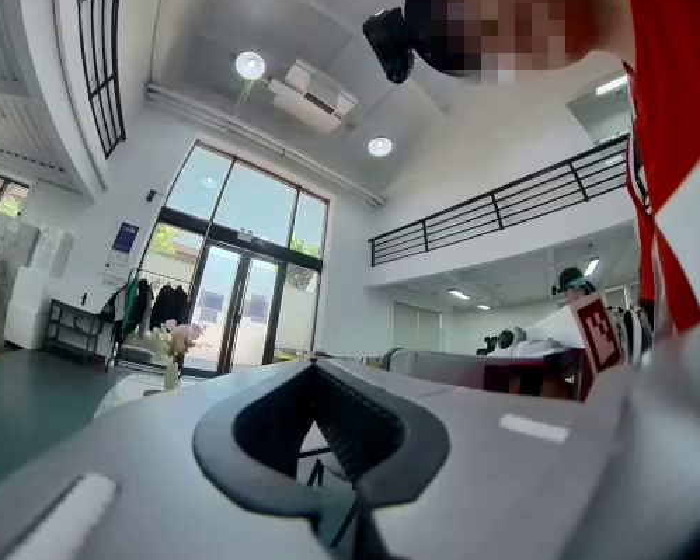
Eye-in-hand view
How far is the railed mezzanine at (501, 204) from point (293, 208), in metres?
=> 4.34
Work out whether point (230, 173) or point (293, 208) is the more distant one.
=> point (293, 208)
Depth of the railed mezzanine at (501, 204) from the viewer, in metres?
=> 3.52
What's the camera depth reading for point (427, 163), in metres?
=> 4.82
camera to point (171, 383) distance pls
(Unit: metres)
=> 0.64
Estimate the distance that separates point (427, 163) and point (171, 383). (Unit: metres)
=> 5.96
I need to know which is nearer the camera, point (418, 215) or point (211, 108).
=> point (211, 108)
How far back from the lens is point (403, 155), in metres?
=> 5.35
